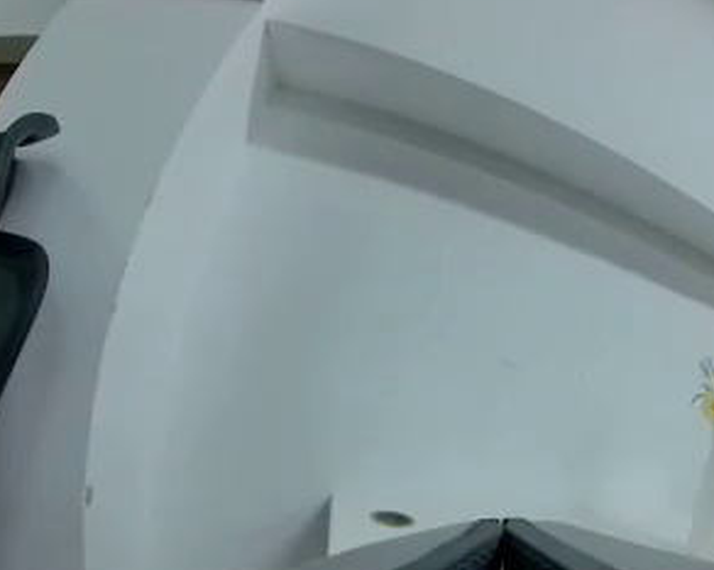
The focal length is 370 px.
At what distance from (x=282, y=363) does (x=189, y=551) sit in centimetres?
37.1

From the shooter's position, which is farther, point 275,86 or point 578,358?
point 275,86

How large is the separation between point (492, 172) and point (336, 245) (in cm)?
36.8

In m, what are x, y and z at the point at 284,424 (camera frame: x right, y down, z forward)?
(-0.130, 0.229, 0.623)

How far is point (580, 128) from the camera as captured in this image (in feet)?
1.982

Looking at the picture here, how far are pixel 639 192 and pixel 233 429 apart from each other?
0.957 meters

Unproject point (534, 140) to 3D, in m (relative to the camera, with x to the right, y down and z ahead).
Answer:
(0.338, -0.306, 0.673)

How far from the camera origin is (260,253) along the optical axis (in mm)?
688

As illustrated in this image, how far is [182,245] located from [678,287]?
3.636ft

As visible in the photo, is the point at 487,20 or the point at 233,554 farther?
the point at 487,20

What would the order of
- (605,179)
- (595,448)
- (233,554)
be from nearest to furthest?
1. (233,554)
2. (595,448)
3. (605,179)

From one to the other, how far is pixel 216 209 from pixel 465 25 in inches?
22.43

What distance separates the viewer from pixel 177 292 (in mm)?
605

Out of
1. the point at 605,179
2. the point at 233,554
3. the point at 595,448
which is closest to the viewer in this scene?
the point at 233,554

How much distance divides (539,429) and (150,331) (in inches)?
27.34

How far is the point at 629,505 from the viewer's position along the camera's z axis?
59.0 cm

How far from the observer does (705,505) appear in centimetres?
32.8

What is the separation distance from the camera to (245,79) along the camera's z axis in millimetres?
644

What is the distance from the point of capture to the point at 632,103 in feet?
2.099

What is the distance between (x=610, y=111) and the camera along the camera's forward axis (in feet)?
2.048

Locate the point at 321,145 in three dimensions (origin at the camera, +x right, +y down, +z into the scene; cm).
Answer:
(-7.7, -27.0, 74.0)

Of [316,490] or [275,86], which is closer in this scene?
[316,490]

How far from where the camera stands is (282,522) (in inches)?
22.95
